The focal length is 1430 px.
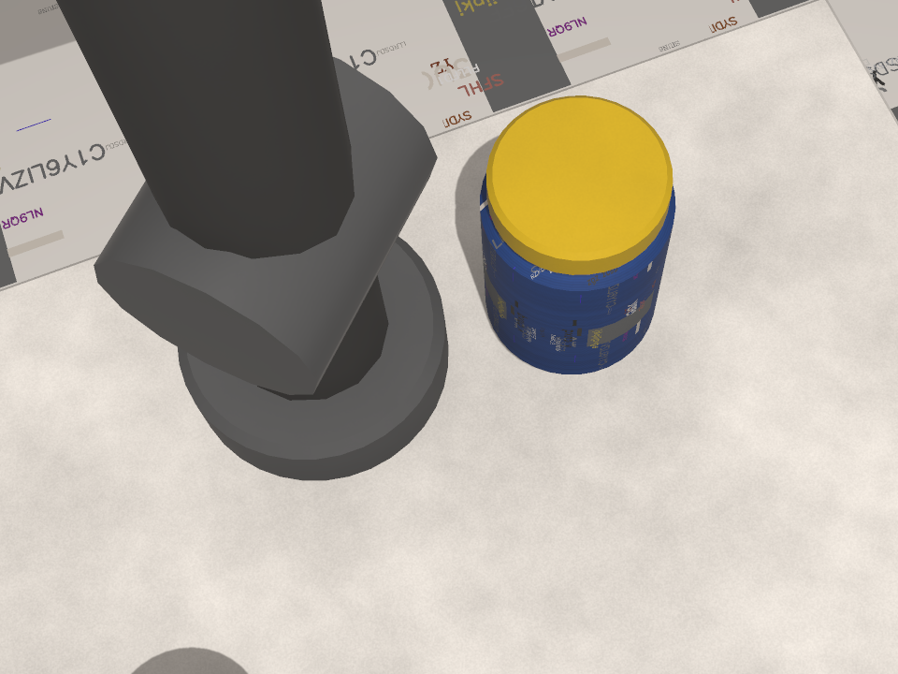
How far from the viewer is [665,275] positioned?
0.56 metres

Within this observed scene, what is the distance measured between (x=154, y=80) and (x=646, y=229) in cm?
19.0

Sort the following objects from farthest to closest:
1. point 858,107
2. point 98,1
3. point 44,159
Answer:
point 44,159
point 858,107
point 98,1

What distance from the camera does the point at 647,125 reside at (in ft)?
1.53

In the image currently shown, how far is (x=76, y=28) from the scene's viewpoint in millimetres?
308

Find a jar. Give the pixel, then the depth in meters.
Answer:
[575, 232], 0.453 meters

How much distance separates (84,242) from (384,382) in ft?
2.98

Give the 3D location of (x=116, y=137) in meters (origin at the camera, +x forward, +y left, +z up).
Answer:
(1.397, 0.325, 0.195)

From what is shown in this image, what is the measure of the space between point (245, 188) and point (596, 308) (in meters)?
0.16

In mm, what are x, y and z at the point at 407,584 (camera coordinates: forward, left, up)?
(520, 15, -90)

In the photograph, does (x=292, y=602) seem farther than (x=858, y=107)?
No

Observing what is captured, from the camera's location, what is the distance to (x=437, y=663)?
50.9 centimetres

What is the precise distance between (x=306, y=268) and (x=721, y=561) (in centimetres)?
20.5

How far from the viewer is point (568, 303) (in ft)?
1.57

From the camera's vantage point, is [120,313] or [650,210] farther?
[120,313]

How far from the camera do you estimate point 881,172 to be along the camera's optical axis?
0.57 metres

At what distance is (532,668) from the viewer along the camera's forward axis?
1.663 feet

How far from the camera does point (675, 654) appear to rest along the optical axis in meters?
0.51
